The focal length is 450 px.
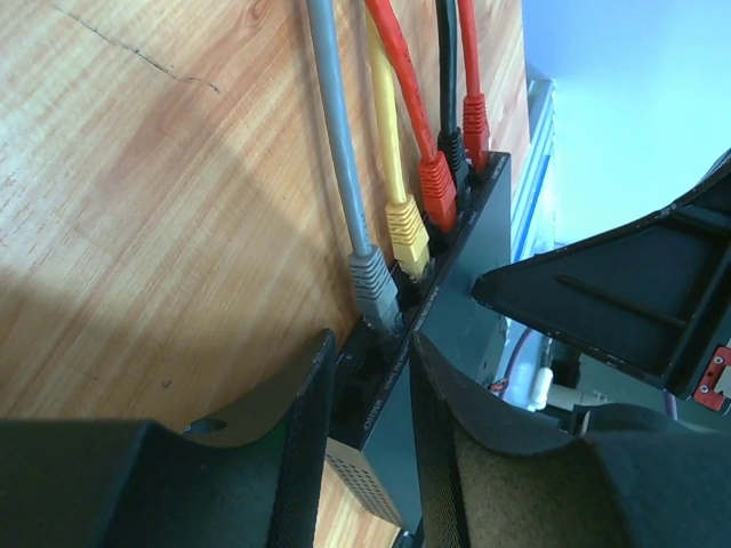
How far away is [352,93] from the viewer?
0.447ft

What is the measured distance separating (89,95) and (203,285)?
44mm

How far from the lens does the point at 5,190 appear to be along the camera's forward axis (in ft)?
0.21

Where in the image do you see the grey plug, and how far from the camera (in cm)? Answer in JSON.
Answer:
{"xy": [374, 287], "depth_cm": 14.2}

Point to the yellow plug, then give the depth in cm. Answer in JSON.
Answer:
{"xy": [406, 234], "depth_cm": 15.7}

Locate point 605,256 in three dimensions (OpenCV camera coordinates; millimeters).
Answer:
(92, -8, 175)

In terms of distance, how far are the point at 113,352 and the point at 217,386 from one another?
3.2 cm

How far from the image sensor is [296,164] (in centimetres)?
12.0

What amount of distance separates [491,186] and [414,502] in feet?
0.47

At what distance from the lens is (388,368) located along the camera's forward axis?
0.15 metres

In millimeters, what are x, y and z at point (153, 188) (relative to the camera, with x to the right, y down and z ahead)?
(-42, -17, 85)

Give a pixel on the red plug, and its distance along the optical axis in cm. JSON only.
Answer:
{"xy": [436, 188], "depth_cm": 17.2}

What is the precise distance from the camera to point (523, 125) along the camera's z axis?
1.119 feet

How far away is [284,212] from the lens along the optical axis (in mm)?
120

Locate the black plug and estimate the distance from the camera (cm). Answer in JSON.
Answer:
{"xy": [454, 150], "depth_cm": 17.7}

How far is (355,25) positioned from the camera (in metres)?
0.13

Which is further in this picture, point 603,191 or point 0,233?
point 603,191

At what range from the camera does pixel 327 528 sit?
0.18 m

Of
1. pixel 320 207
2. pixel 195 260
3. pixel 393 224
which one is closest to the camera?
pixel 195 260

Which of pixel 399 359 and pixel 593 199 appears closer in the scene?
pixel 399 359

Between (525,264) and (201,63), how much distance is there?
146 mm
